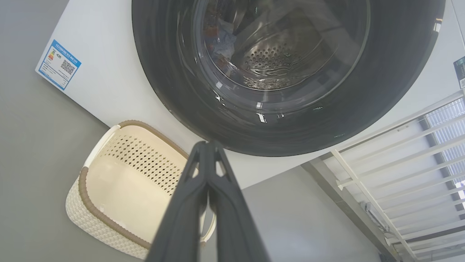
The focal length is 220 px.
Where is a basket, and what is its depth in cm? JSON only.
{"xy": [124, 186], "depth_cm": 50.6}
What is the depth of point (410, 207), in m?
1.598
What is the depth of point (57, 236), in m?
0.362
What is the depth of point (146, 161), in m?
0.541
